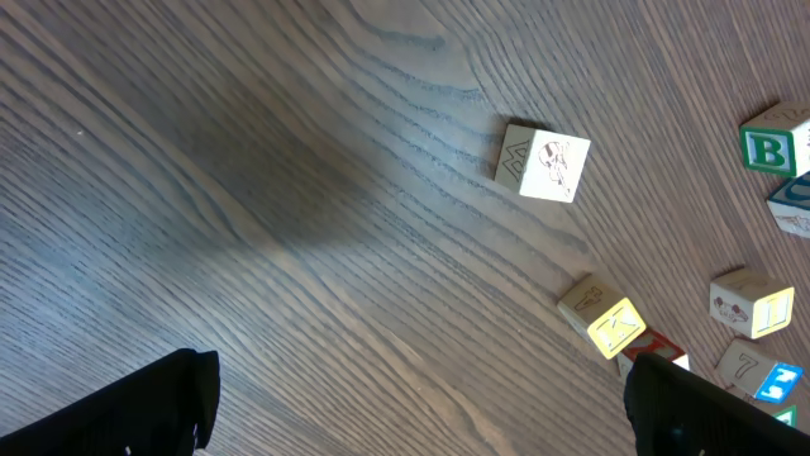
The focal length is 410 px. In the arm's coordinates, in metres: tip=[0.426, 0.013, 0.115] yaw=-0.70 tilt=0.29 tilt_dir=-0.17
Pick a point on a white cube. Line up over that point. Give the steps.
White cube: at (541, 162)
Spot straight below the gripper: (344, 223)
Gap right in the picture ~ 0.087 m
Gap up in the picture ~ 0.032 m
Picture right, in the arm's axes = (cos(yaw), sin(yaw)) = (cos(-0.70), sin(-0.70)) = (0.765, -0.644)
Picture up, in the arm's axes = (-sin(yaw), cos(yaw)) = (0.644, 0.765)
Move = gap right * picture right + gap up * picture up = 0.087 * (0.765, -0.644) + 0.032 * (0.644, 0.765) = (0.087, -0.032) m
New position = tip + move = (0.426, 0.013) + (0.087, -0.032) = (0.513, -0.019) m
Length of the move = sqrt(0.087**2 + (-0.032)**2) = 0.093 m
Lined up already (within 0.02 m)? 0.093 >= 0.02, so no
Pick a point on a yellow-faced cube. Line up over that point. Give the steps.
Yellow-faced cube: at (598, 309)
Spot straight below the gripper: (344, 223)
Gap right in the picture ~ 0.135 m
Gap up in the picture ~ -0.051 m
Picture right, in the arm's axes = (cos(yaw), sin(yaw)) = (cos(-0.70), sin(-0.70)) = (0.765, -0.644)
Picture up, in the arm's axes = (-sin(yaw), cos(yaw)) = (0.644, 0.765)
Move = gap right * picture right + gap up * picture up = 0.135 * (0.765, -0.644) + (-0.051) * (0.644, 0.765) = (0.070, -0.126) m
New position = tip + move = (0.426, 0.013) + (0.070, -0.126) = (0.496, -0.113) m
Length of the move = sqrt(0.070**2 + (-0.126)**2) = 0.144 m
Lined up already (within 0.02 m)? 0.144 >= 0.02, so no
